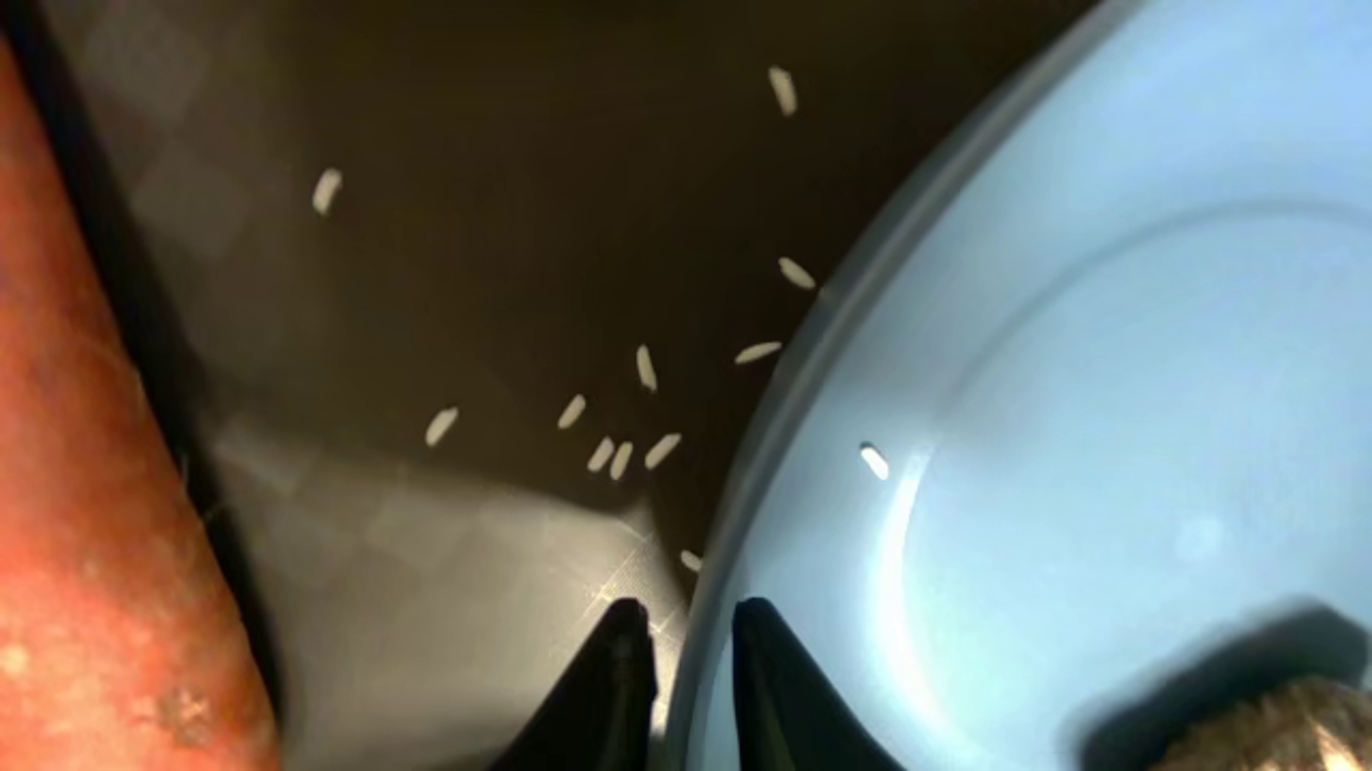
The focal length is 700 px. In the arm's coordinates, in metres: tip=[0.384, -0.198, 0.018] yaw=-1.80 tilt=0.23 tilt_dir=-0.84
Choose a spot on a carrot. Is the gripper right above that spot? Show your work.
Carrot: pixel (131, 682)
Spot straight below the gripper: (668, 556)
Offset right in the image ≈ -0.069 m
Offset up in the image ≈ -0.001 m
Image right, in the arm's axes = (cos(yaw), sin(yaw)) = (cos(-1.80), sin(-1.80)) = (-0.227, -0.974)
Image up, in the arm's axes = (-sin(yaw), cos(yaw)) = (0.974, -0.227)
Move = offset right × image right + offset up × image up = -0.069 × (-0.227, -0.974) + (-0.001) × (0.974, -0.227) = (0.015, 0.067) m
New position = tip + move = (0.384, -0.198) + (0.015, 0.067) = (0.399, -0.131) m
Length of the move = √(0.015² + 0.067²) = 0.069 m
Lined up (within 0.02 m)? 0.069 ≥ 0.02, so no
